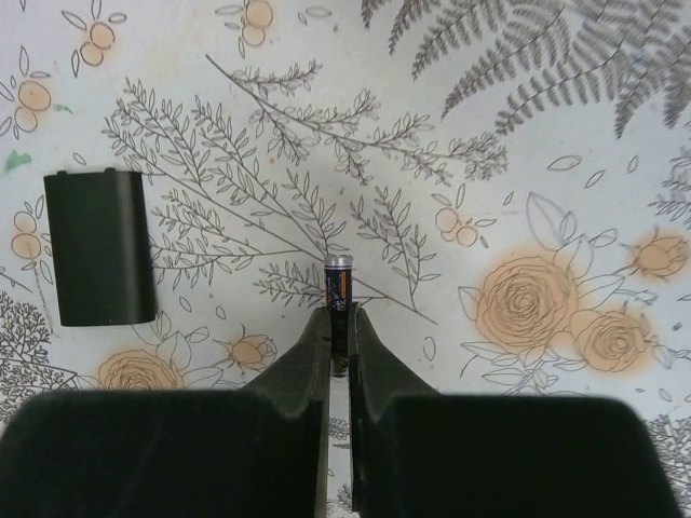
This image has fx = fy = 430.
The distance between the lens and the point at <259, 101> is 162 mm.
The direct distance between the point at <102, 56> and the point at <259, 101> works out to 63 mm.
The distance from the camera to the point at <102, 56> comes out to 161 mm.
Measured from the camera, the point at <200, 148> is 166 mm away.
The point at <200, 348> is at a depth of 183 mm.
The distance from the camera to the point at <464, 220> comes out to 168 mm.
The point at <43, 187> lies at roughly 171 mm from the camera.
distance from the point at <200, 148> to the point at <43, 187> is roughly 68 mm
